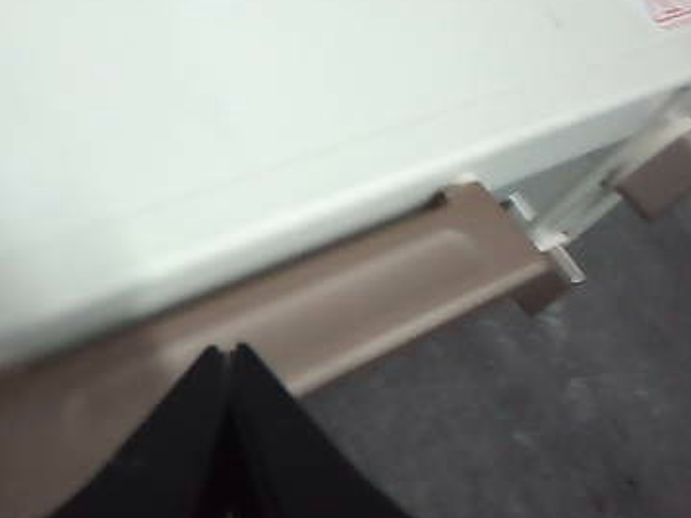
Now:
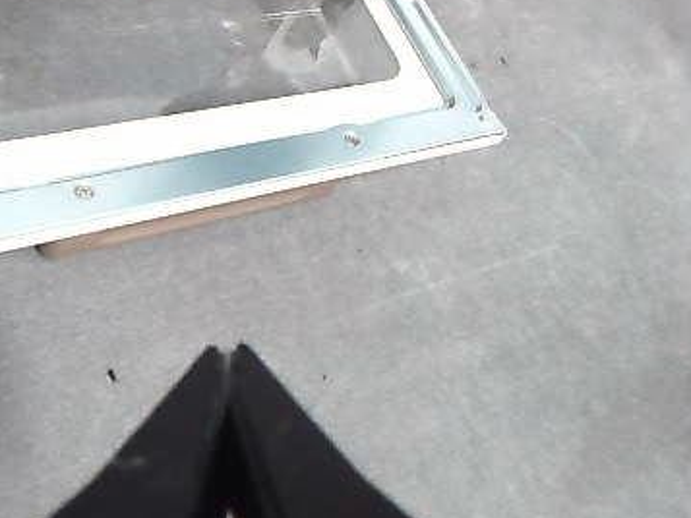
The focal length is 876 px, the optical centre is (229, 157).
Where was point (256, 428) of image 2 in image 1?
on the gripper
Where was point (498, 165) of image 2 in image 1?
out of view
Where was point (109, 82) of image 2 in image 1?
out of view
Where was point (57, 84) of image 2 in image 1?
out of view
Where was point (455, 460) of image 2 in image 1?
out of view
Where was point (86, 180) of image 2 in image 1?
out of view
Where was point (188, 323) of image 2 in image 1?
out of view
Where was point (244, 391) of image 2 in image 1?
on the gripper
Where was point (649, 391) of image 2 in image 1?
out of view
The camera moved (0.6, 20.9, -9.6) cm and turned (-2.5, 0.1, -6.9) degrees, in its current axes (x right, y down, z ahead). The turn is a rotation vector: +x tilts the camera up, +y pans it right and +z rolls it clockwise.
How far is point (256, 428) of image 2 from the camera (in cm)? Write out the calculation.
Same point in image 1: it moves with the camera, so can't triangulate
Depth by eye ~ 9.4 cm
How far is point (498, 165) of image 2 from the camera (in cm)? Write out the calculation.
Same point in image 1: out of view, so can't triangulate
Depth by eye ~ 46.2 cm
